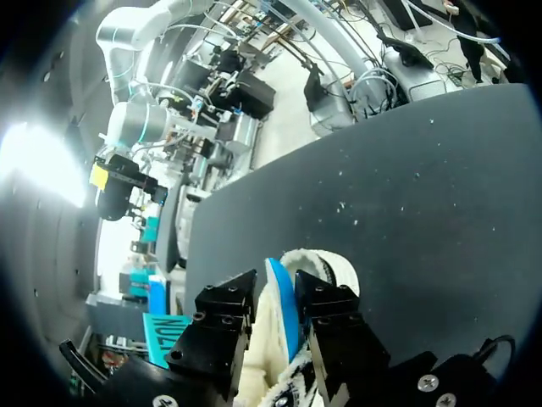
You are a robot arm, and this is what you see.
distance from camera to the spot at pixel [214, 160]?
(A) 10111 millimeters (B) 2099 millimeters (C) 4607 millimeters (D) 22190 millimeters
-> (B)
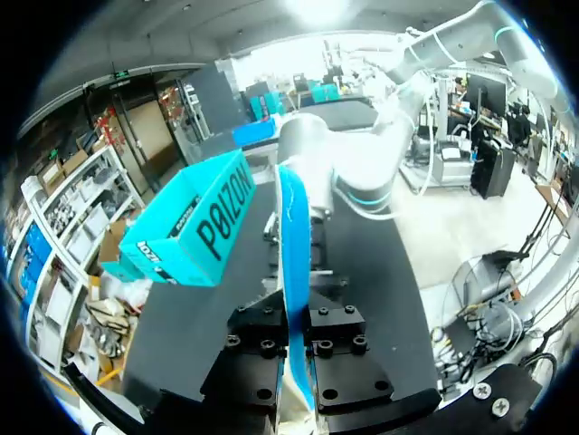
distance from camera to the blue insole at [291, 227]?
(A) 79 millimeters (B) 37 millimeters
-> (A)
